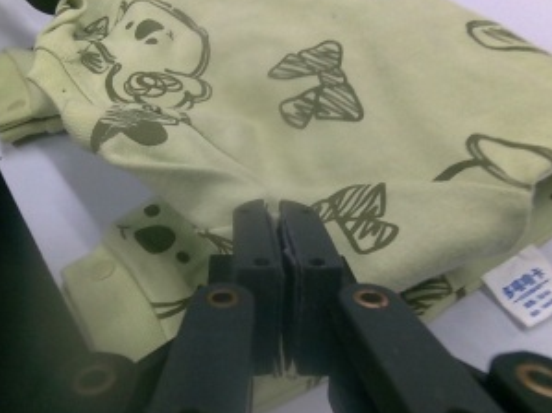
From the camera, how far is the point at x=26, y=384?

approx. 20.0 centimeters

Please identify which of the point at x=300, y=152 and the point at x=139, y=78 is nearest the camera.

the point at x=300, y=152

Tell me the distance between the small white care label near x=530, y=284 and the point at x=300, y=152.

approx. 9.7 centimeters

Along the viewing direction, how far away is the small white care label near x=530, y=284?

approx. 15.4 centimeters

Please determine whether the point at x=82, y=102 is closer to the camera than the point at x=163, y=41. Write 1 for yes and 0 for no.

1

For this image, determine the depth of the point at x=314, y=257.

approx. 8.0 centimeters

